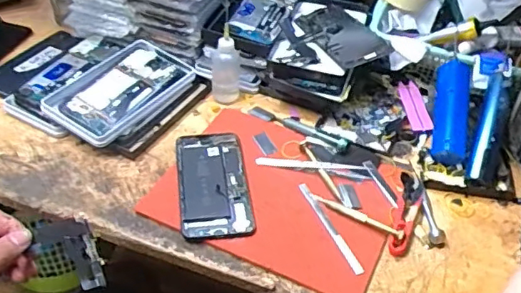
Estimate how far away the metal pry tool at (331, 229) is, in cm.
59.3
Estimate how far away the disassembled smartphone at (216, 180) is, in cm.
62.6
